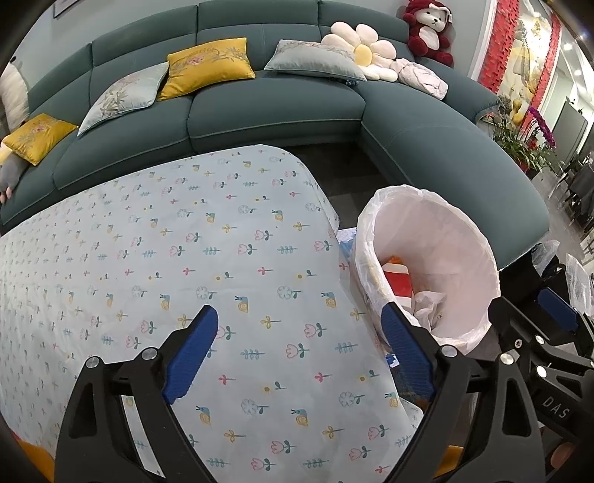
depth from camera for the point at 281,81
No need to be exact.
It's about 76 centimetres away.
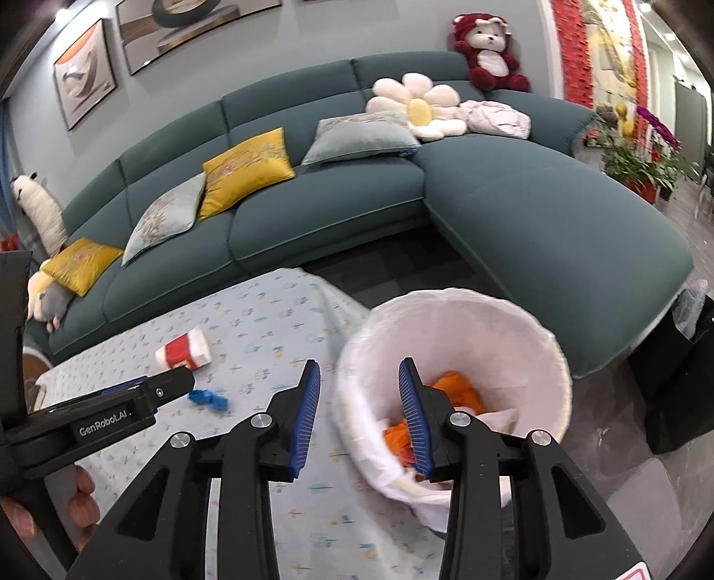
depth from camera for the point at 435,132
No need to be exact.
It's about 106 centimetres away.
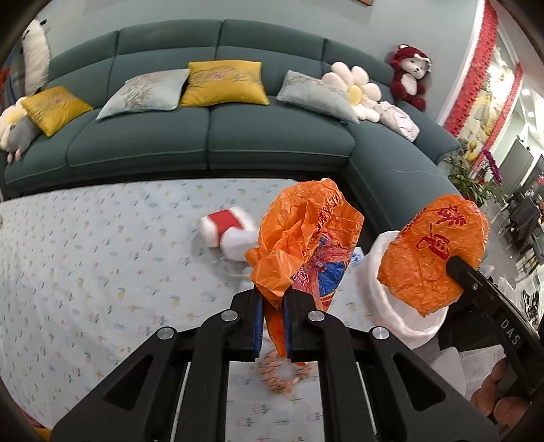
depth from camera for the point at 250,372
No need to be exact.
It's about 23 centimetres away.
